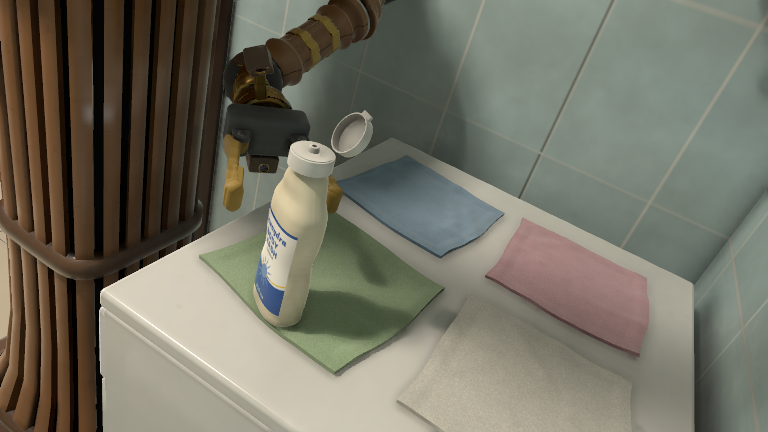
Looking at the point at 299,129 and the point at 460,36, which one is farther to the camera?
the point at 460,36

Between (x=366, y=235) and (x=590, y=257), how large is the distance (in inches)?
13.75

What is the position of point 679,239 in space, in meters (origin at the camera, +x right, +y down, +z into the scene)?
(0.506, 0.040, 0.909)

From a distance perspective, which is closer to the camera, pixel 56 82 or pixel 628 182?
pixel 56 82

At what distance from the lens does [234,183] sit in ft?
1.58

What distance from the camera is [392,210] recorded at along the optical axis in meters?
0.75

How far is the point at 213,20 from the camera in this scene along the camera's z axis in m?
0.74

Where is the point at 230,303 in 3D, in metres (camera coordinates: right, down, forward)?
(-0.151, 0.086, 0.523)

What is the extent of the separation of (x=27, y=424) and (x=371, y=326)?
82.3 cm

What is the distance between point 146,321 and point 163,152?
14.39 inches

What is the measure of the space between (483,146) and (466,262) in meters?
0.38

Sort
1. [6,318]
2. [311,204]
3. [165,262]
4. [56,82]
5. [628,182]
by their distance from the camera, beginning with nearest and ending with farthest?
1. [311,204]
2. [165,262]
3. [56,82]
4. [628,182]
5. [6,318]

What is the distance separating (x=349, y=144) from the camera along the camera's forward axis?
1.498ft

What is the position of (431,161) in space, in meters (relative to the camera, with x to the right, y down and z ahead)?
(0.083, -0.095, 0.929)

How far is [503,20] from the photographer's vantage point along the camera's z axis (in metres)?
0.92

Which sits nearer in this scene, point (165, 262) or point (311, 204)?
point (311, 204)

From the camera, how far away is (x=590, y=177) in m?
0.94

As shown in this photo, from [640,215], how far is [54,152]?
904 millimetres

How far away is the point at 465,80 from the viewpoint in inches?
38.78

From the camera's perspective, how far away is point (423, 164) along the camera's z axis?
35.84 inches

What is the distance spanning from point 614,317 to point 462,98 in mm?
500

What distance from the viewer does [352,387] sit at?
47.8 centimetres

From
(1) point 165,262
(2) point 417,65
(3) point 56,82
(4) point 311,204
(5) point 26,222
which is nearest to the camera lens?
(4) point 311,204
